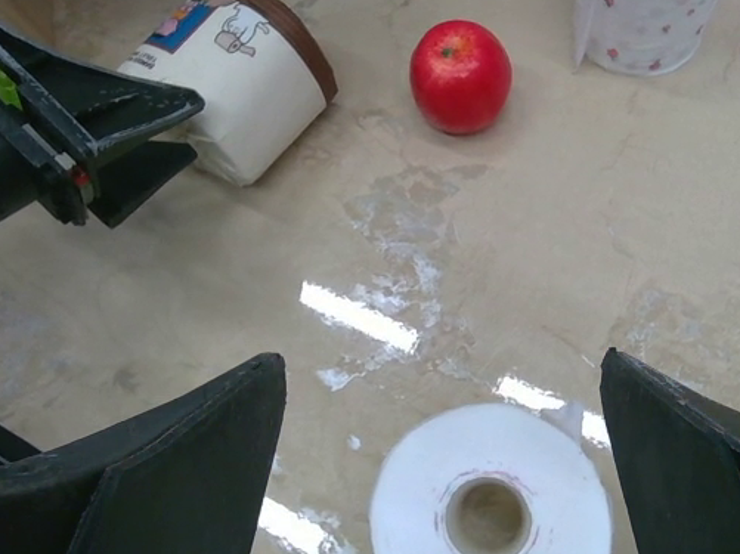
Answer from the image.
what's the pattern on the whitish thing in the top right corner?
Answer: small red or pink marks
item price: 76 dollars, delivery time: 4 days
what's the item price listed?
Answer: the item price is 76 dollars.
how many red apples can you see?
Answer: just one
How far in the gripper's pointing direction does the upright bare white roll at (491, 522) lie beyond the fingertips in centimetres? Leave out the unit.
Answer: 1
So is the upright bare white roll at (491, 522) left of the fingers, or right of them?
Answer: right
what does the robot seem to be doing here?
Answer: it looks like it's getting ready to grab items off a shiny surface.
